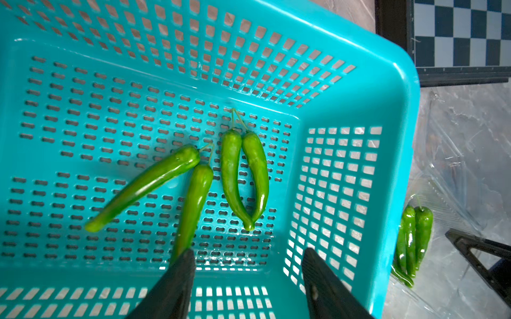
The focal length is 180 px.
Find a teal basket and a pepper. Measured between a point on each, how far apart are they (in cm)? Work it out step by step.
Teal basket: pixel (126, 78), depth ≈ 17.2 cm
Pepper: pixel (183, 160), depth ≈ 17.1 cm
Gap in the image plane ≈ 9.2 cm
Depth gap = 17.2 − 17.1 = 0.1 cm
Straight-line distance = √(gap in the image plane² + depth gap²) = √(9.2² + 0.1²) = 9.2 cm
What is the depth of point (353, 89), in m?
0.153
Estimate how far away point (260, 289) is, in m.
0.205
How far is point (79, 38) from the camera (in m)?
0.147
